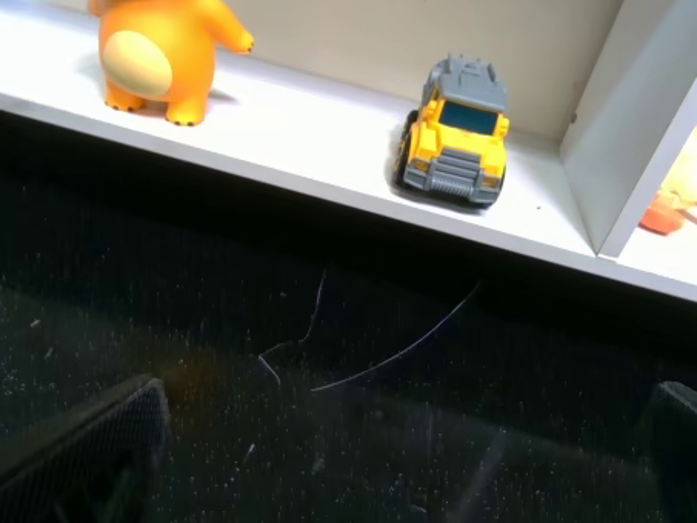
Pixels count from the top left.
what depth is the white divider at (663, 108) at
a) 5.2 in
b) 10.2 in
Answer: b
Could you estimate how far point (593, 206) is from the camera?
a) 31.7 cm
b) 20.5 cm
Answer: a
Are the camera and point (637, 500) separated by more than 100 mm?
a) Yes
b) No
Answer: a
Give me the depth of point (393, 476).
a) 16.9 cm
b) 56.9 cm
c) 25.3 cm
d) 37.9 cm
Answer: c
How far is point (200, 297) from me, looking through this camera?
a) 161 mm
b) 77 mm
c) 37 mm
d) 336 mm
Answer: d
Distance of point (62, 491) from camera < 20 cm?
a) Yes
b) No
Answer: a
